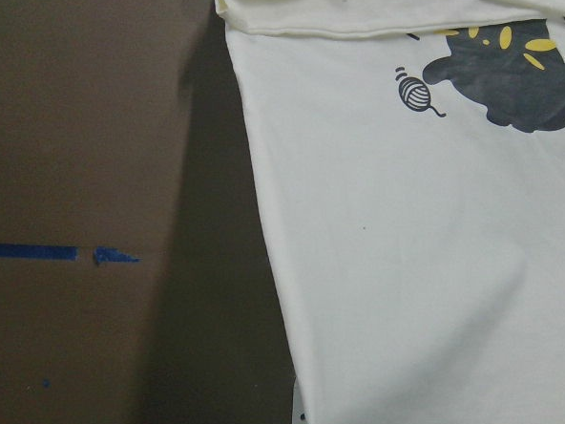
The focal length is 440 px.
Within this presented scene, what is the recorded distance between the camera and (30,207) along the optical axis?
328 millimetres

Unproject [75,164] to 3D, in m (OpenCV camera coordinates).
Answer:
(-0.155, -0.035, 0.333)

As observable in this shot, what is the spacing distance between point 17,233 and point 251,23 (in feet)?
0.779

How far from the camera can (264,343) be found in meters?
0.355

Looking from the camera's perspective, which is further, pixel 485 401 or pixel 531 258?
pixel 531 258

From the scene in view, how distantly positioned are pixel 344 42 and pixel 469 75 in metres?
0.111

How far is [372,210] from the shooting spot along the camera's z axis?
13.38 inches

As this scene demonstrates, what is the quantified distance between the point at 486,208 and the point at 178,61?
0.891 ft

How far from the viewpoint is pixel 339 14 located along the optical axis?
35.8 cm

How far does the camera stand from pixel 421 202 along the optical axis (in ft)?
1.148

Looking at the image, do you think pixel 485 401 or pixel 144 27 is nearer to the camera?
pixel 485 401

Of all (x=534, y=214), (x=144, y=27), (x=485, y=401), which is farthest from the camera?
(x=534, y=214)

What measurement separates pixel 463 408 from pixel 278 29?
0.314 m

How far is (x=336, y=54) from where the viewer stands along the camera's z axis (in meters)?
0.361

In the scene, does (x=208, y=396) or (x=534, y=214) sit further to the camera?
(x=534, y=214)

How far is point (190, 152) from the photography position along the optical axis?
345mm

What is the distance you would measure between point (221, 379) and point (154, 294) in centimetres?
8.7

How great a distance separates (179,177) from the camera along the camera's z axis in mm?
344

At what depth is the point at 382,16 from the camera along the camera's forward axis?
0.362 m

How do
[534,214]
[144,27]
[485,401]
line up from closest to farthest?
[485,401] → [144,27] → [534,214]

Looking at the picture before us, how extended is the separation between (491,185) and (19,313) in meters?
0.385

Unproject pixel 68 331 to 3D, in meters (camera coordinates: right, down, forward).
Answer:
(-0.161, 0.090, 0.332)

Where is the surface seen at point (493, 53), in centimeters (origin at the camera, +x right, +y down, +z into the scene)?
(18.0, -13.5, 38.1)
